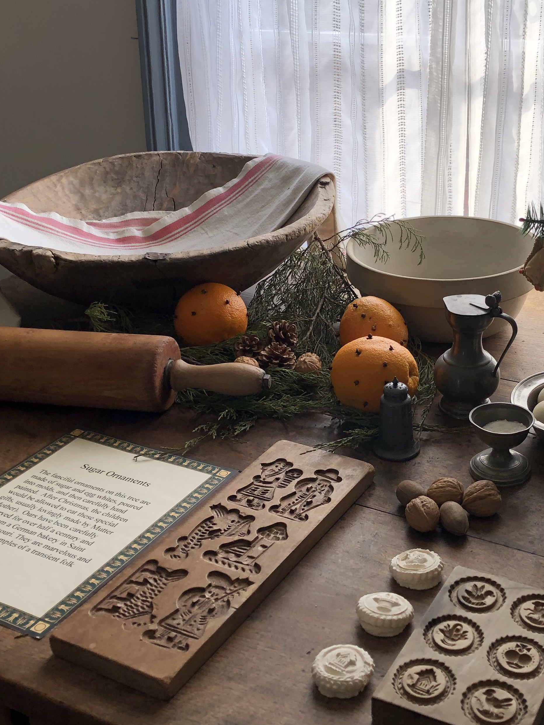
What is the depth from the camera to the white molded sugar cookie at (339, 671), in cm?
60.8
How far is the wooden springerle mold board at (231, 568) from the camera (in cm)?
71.1
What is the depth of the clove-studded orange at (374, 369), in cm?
96.2
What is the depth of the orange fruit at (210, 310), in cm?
109.8
